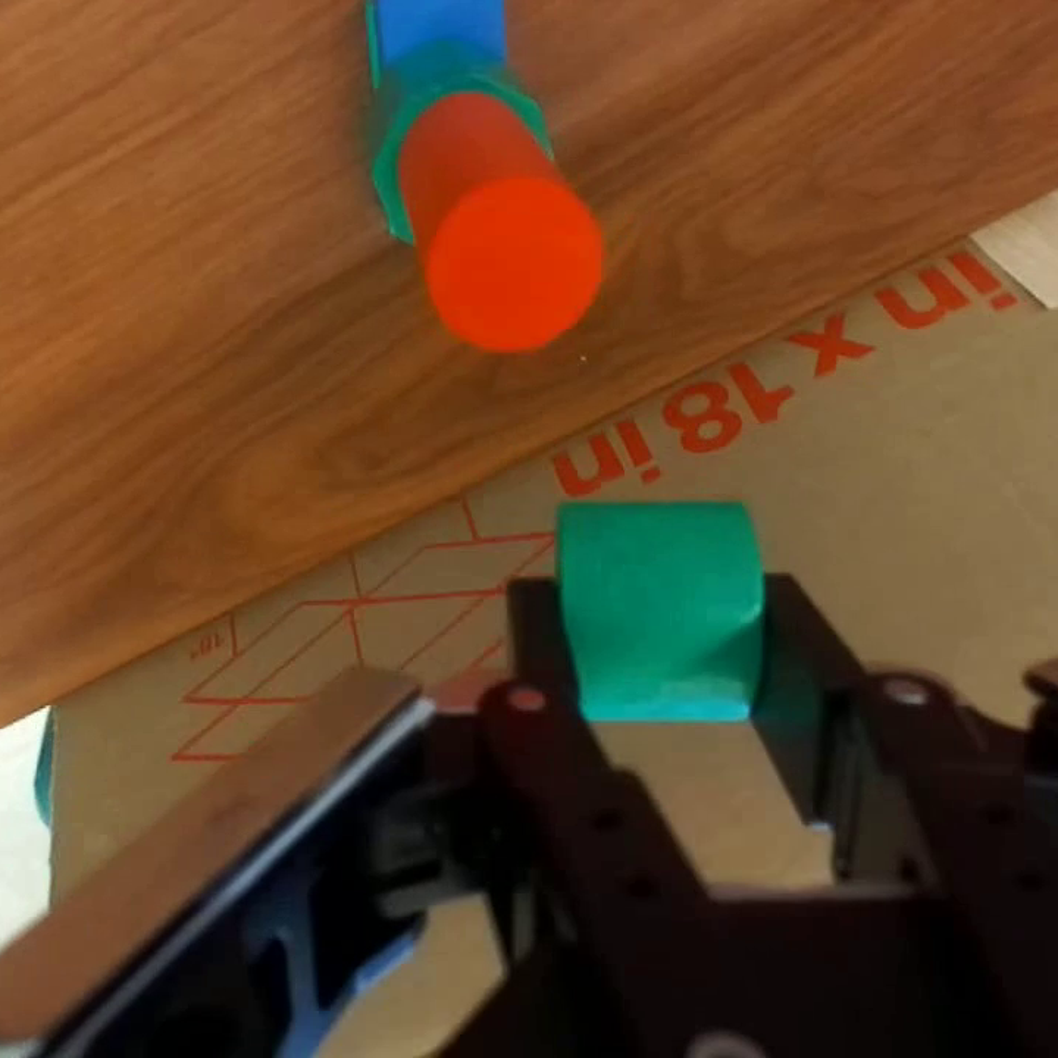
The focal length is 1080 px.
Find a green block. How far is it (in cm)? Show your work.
Position in the image: (656, 560)
Endpoints: (660, 504), (660, 720)
Span in the image = 720 − 504 = 216 px
Physical span ≈ 3.3 cm
Distance from the camera = focal length × physical span / span in the image = 1080 × 3.3 / 216 = 16.5 cm
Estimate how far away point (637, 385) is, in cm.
35.8
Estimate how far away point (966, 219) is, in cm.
34.0
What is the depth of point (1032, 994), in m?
0.075
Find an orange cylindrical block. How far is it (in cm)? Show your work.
Position in the image: (506, 232)
Endpoints: (423, 272), (559, 173)
Span in the image = √((559 − 423)² + (272 − 173)²) = 168 px
Physical span ≈ 2.7 cm
Distance from the camera = focal length × physical span / span in the image = 1080 × 2.7 / 168 = 17.4 cm
